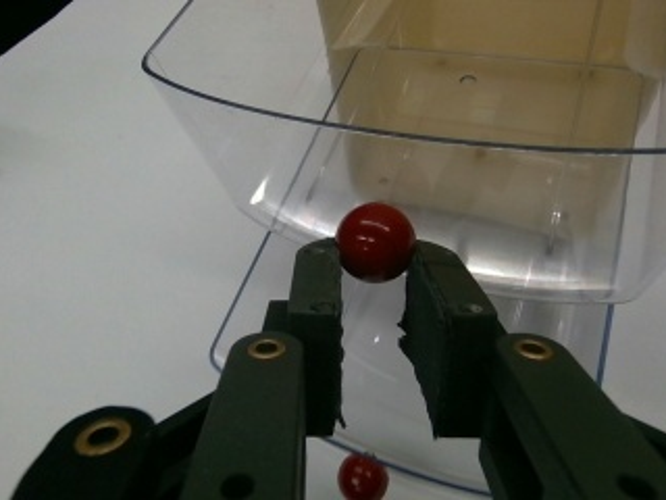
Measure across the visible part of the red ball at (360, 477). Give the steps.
True size ≈ 1.7 cm
Edge pixels: (338, 477), (388, 477)
Size in the image = 388 - 338 = 50 px
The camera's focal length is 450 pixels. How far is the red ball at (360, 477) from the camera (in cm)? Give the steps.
Depth = focal length * true size / size in the image = 450 * 1.7 / 50 = 15.3 cm
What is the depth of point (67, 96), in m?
0.408
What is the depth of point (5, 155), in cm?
36.7
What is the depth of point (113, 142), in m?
0.354
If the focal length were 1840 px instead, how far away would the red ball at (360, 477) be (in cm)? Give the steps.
Depth = focal length * true size / size in the image = 1840 * 1.7 / 50 = 62.6 cm
